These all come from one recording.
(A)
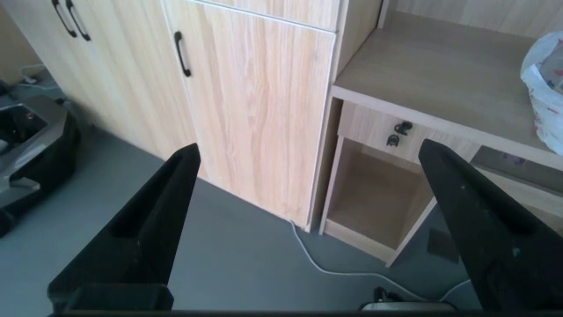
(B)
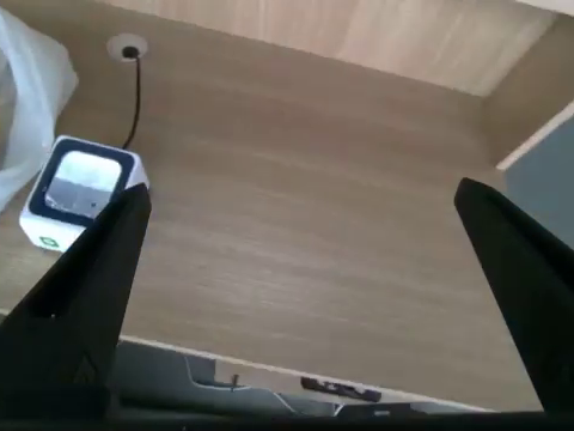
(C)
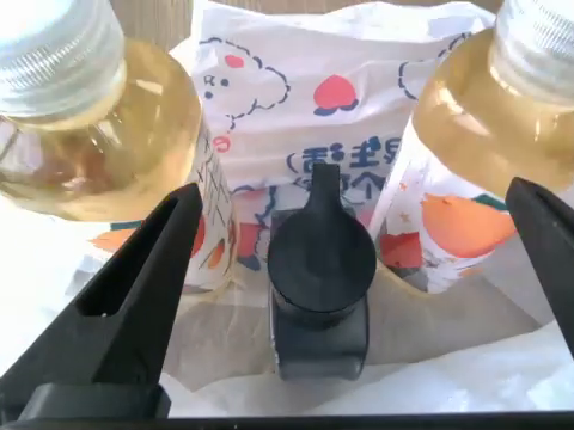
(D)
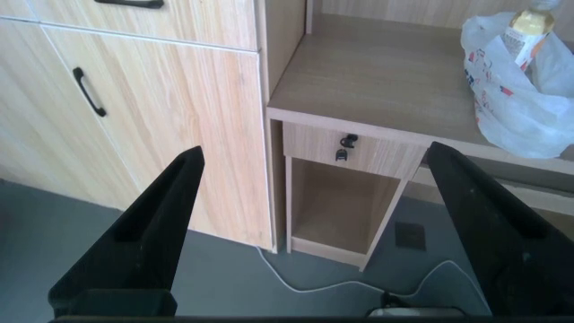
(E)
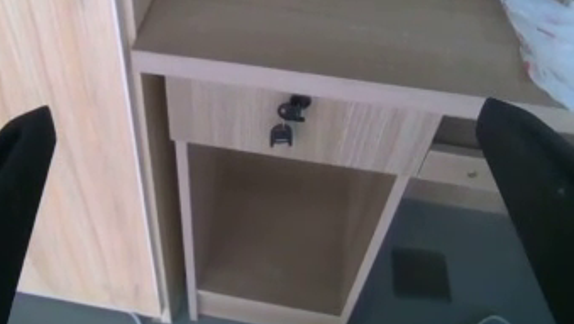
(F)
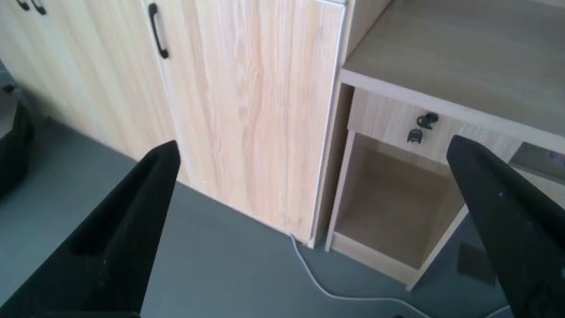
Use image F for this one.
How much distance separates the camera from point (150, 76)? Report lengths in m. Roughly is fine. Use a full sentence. In camera coordinates, point (150, 76) has a depth of 0.82 m.
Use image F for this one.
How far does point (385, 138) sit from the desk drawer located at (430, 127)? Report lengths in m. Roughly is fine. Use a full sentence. A straight line from the desk drawer located at (430, 127) to point (385, 138) would be 0.09 m long.
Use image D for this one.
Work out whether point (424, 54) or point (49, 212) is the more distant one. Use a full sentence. Of point (424, 54) and point (49, 212), the one sitting further away is point (49, 212).
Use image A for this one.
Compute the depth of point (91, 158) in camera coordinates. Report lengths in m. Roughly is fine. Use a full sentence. Point (91, 158) sits 1.24 m from the camera.
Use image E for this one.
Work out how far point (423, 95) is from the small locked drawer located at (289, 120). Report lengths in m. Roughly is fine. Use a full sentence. The small locked drawer located at (289, 120) lies at a distance from point (423, 95) of about 0.13 m.
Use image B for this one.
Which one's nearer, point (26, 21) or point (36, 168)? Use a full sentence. Looking at point (26, 21) and point (36, 168), what sits nearer the lens is point (36, 168).
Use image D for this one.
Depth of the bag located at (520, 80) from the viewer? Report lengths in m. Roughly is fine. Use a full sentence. The camera sees the bag located at (520, 80) at a depth of 0.44 m.
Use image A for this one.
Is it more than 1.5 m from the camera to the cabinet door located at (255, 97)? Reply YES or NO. NO.
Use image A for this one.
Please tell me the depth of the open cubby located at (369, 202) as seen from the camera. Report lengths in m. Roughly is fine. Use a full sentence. The depth of the open cubby located at (369, 202) is 1.01 m.
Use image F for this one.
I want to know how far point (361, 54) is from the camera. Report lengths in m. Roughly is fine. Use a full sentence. The distance between the lens and point (361, 54) is 0.62 m.
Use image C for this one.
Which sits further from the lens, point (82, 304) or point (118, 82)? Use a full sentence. Comparing how far point (118, 82) and point (82, 304) are from the camera, the farther is point (118, 82).
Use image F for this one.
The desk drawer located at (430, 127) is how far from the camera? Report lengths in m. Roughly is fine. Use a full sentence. The distance between the lens and the desk drawer located at (430, 127) is 0.58 m.
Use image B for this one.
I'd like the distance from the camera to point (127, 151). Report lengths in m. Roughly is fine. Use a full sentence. In camera coordinates, point (127, 151) has a depth of 0.46 m.
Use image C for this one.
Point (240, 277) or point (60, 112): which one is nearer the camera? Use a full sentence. Of the two, point (240, 277) and point (60, 112), the one nearest the camera is point (60, 112).
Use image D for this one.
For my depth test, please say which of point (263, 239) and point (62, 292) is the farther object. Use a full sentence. Between point (263, 239) and point (62, 292), the one lying at greater depth is point (263, 239).
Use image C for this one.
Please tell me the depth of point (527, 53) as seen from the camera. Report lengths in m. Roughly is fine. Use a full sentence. The distance from the camera to point (527, 53) is 0.10 m.
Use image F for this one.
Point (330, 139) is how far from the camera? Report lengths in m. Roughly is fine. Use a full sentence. Judging by eye, point (330, 139) is 0.71 m from the camera.
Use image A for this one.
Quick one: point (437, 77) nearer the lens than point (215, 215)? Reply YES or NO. YES.
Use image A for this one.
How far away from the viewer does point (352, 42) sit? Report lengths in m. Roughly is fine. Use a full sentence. The depth of point (352, 42) is 0.60 m.
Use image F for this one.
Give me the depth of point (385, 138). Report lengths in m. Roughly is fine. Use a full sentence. The distance between the lens and point (385, 138) is 0.65 m.
